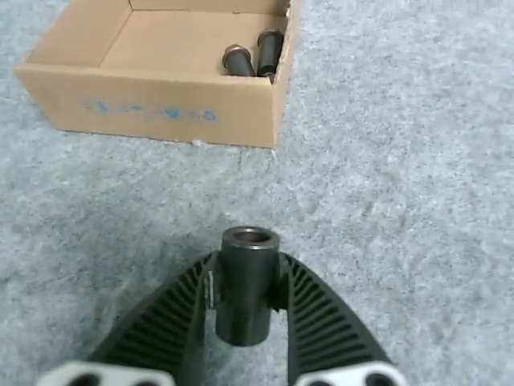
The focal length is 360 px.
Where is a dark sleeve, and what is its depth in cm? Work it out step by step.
Position in the image: (246, 278)
Endpoints: (244, 346), (247, 226)
Size in pixels = √((247 − 244)² + (346 − 226)²) = 120 px
Actual size ≈ 4.1 cm
Depth = focal length × actual size ÷ size in pixels = 360 × 4.1 ÷ 120 = 12.3 cm
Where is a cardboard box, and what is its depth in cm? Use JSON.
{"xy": [153, 112], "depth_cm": 21.5}
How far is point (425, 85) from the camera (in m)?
0.25
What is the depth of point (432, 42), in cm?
27.4
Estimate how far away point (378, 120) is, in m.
0.23
